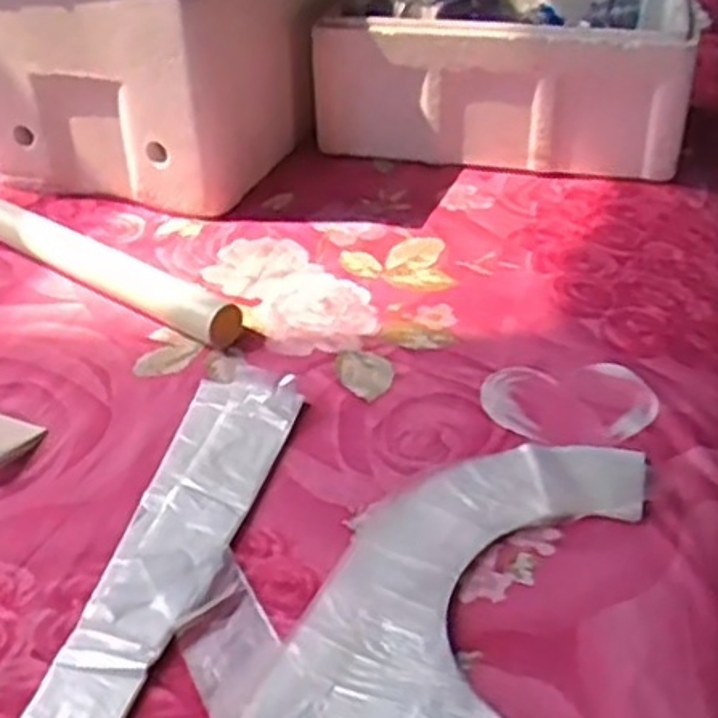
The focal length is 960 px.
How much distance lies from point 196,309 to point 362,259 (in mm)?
187

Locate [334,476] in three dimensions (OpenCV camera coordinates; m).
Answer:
(-0.017, 0.081, 0.663)

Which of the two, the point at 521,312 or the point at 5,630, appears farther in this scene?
the point at 521,312

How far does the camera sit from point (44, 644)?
0.554 m

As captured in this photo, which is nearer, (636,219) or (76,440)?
(76,440)

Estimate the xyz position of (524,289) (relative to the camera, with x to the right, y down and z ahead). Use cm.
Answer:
(14.4, -6.0, 84.1)

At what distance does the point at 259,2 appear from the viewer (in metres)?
0.910

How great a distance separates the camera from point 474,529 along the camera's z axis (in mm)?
610

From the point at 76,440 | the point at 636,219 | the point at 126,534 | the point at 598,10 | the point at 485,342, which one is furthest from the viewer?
the point at 598,10

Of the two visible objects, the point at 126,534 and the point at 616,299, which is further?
the point at 616,299

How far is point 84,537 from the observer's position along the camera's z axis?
0.623 m

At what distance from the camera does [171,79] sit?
87.5cm

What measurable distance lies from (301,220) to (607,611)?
541 mm

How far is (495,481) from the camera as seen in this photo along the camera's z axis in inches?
24.84

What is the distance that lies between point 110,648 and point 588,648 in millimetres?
268

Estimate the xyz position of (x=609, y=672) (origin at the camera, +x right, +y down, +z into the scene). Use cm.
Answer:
(13.6, 17.1, 52.9)

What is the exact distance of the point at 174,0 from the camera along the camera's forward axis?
83.5 centimetres

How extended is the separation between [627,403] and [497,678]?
26.0cm

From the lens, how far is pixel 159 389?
745 mm

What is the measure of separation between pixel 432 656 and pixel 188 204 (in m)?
0.573

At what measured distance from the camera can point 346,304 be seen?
834mm

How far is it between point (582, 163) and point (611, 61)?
0.111 m

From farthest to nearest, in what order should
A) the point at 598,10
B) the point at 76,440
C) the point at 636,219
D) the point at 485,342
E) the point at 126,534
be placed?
the point at 598,10 > the point at 636,219 > the point at 485,342 > the point at 76,440 > the point at 126,534
